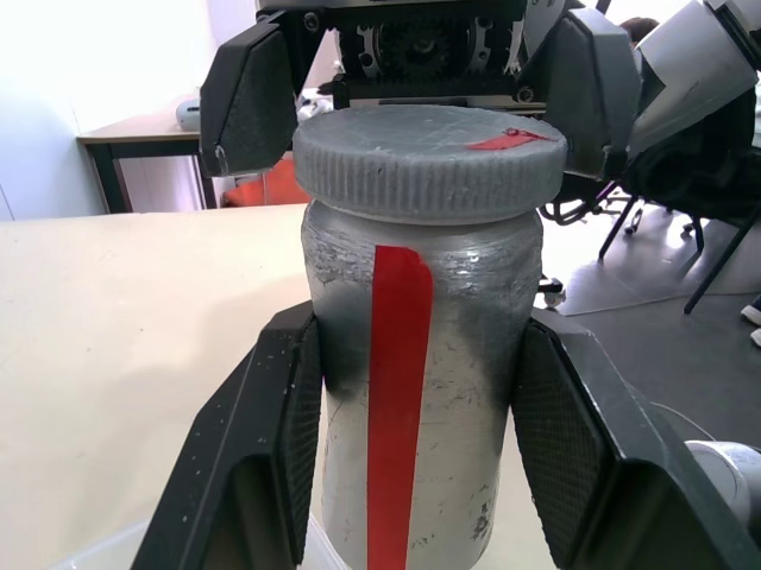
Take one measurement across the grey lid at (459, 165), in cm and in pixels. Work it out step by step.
Actual size ≈ 4.3 cm
Endpoints: (295, 160), (563, 169)
Size in pixels = √((563 - 295)² + (169 - 160)²) = 268 px
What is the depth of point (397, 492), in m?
0.090
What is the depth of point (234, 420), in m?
0.065
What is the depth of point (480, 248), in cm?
7.1
